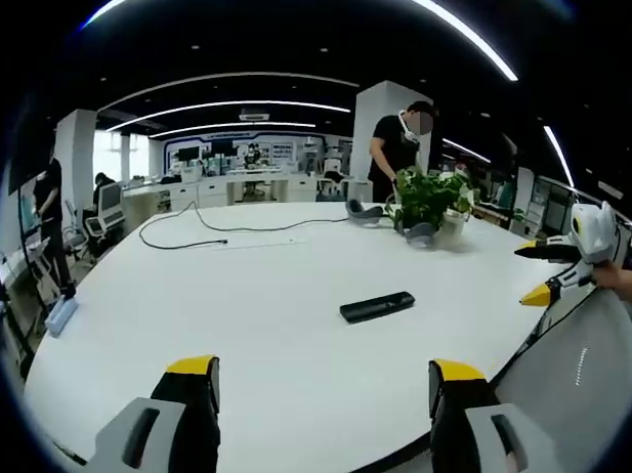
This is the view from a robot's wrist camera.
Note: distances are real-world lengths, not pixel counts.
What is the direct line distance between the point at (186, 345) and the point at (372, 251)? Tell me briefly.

Around 523 mm, point to point.

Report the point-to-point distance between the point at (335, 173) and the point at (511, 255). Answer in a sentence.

I get 2582 mm.

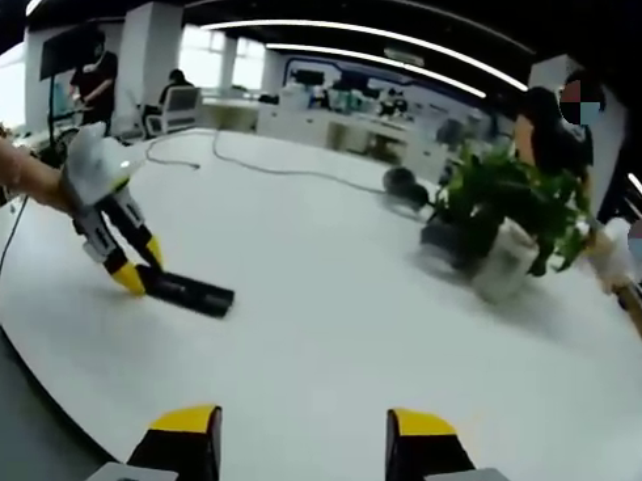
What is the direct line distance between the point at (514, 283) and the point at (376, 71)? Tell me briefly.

Around 5114 mm, point to point.

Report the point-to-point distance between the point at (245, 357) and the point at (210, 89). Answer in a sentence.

I get 4803 mm.

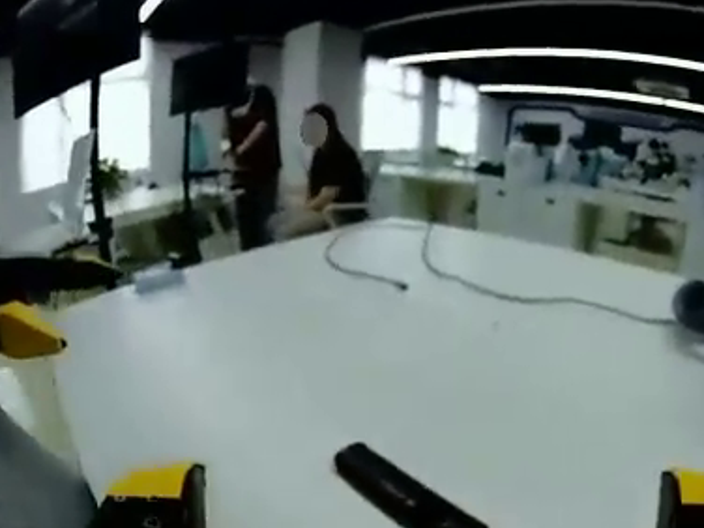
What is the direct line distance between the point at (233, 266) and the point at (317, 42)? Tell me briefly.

Around 3444 mm, point to point.

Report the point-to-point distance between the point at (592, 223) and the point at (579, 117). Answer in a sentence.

I get 2684 mm.

